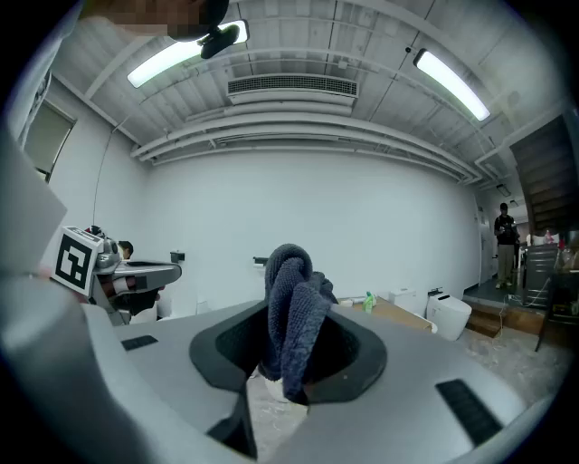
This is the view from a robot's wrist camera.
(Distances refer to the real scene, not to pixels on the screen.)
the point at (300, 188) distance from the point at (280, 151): 0.59 m
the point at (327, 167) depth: 1.59 m
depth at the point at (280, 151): 1.61 m
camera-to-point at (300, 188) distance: 1.55 m
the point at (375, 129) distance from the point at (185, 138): 2.28 m
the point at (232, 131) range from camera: 1.27 m
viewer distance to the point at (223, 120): 1.11 m
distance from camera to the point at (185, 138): 1.27 m
